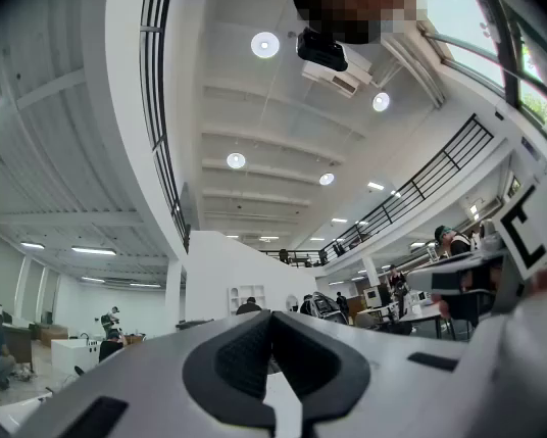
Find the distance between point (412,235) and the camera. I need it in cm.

438.2 centimeters

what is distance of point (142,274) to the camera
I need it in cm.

424.6 centimeters

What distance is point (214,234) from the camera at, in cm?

484.5 centimeters

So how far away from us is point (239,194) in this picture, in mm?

7415 millimeters

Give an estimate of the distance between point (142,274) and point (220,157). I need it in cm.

527.3 centimeters

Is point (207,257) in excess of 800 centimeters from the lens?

no

